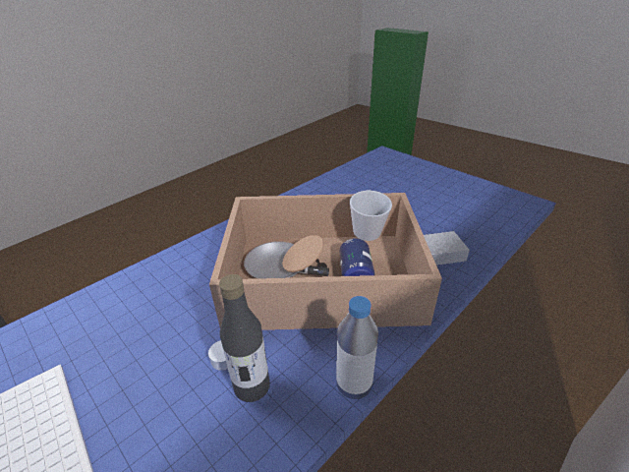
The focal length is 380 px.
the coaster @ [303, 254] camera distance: 80.4 cm
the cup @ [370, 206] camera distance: 84.3 cm
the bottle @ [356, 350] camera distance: 52.6 cm
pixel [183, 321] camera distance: 73.7 cm
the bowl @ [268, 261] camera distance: 87.0 cm
